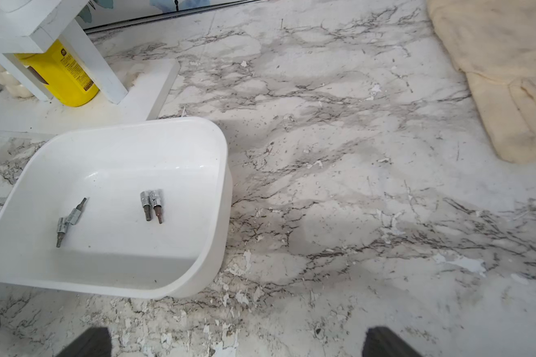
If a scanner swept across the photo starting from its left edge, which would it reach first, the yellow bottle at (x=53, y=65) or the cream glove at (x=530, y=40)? The yellow bottle.
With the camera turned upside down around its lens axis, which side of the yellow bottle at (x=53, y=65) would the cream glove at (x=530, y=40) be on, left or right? Left.
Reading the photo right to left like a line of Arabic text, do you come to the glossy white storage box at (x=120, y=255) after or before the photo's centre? After.
